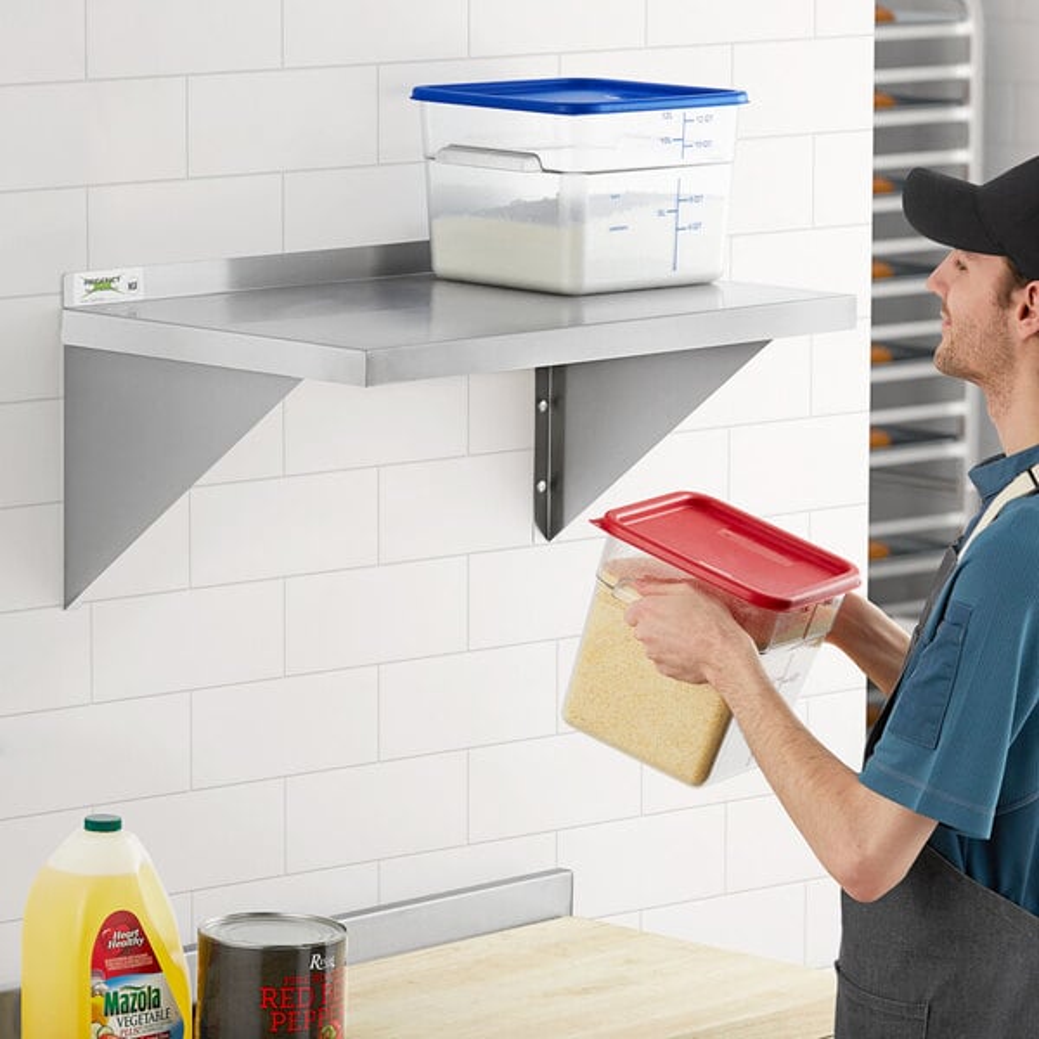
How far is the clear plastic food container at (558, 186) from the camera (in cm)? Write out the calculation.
Opposite edges: (426, 184), (731, 184)
Physical size: about 34.8 cm
Apparent size = 731 - 426 = 305 px
Focal length: about 4660 px
Distance = focal length * physical size / apparent size = 4660 * 34.8 / 305 = 531.7 cm
